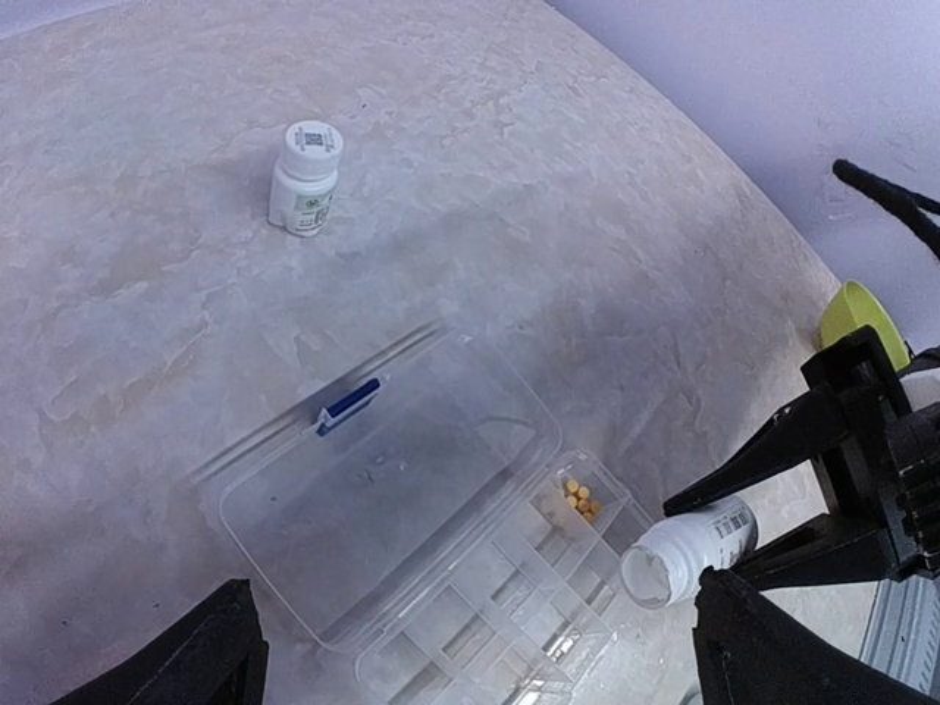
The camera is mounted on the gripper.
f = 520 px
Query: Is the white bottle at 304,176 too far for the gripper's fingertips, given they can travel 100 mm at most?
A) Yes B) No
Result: A
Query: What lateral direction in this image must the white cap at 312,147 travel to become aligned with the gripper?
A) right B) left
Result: A
